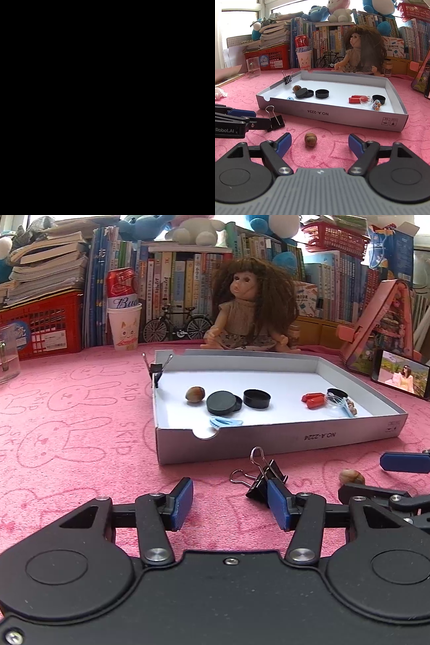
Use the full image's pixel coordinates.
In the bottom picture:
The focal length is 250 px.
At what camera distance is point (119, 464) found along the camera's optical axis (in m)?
0.195

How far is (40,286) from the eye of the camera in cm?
38.3

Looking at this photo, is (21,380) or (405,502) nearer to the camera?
(405,502)

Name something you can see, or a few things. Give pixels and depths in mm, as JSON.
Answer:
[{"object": "pink cloth", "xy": [51, 426], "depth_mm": 232}]

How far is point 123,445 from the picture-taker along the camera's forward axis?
0.217m

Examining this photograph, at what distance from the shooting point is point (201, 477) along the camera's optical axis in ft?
0.625

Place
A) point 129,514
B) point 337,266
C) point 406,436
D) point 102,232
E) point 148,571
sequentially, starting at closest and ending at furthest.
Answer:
point 148,571 → point 129,514 → point 406,436 → point 102,232 → point 337,266

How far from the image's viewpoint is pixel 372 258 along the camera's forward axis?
1.879ft

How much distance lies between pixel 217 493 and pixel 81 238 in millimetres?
585

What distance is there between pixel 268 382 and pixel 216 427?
173 millimetres

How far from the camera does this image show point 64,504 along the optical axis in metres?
0.152

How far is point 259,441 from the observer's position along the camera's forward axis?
0.204 metres

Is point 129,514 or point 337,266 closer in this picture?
point 129,514

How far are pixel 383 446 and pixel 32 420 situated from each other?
0.419 metres

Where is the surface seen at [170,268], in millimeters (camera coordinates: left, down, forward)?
(115, -391, 500)

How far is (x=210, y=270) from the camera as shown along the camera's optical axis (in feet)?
1.705

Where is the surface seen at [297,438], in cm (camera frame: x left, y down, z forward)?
(-7.4, 0.8, 21.3)

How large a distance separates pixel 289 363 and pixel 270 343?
11.6 centimetres
